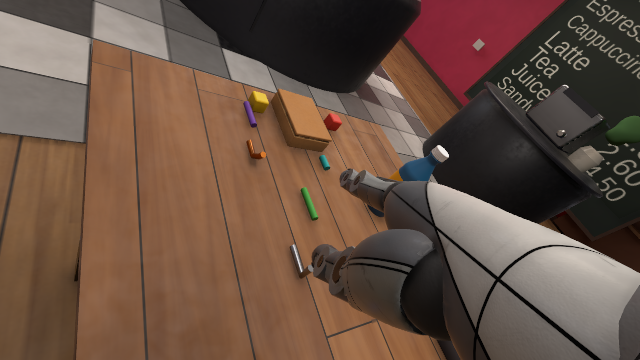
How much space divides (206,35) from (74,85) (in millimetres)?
1126

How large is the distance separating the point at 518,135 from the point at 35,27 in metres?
3.177

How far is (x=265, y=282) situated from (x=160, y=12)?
2.340 m

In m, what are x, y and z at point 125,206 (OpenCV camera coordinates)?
(-0.220, 0.030, 0.340)

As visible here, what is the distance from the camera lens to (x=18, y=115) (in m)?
1.115

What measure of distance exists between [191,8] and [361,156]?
2.268m

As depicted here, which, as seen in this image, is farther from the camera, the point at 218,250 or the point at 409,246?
the point at 218,250

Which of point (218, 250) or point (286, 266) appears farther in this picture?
point (286, 266)

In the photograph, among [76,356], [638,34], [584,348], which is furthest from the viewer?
[638,34]

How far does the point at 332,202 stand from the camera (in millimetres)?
557

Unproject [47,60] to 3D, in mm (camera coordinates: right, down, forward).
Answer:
(-1201, -527, 1327)

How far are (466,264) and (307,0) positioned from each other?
2.430 meters

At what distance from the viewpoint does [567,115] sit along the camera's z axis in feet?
8.519

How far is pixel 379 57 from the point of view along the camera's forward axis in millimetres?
2907

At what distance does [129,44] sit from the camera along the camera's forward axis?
66.46 inches

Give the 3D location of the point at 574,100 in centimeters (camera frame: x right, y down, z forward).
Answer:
(215.7, -67.4, 255.2)

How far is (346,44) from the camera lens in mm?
2464

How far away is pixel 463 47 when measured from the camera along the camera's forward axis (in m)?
5.947

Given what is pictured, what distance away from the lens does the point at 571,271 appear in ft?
0.182

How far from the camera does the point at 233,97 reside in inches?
22.92

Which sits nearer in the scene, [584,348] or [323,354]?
[584,348]

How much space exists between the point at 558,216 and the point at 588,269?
5840 millimetres

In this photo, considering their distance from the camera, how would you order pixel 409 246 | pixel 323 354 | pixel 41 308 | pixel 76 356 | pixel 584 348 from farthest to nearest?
pixel 41 308 → pixel 323 354 → pixel 76 356 → pixel 409 246 → pixel 584 348
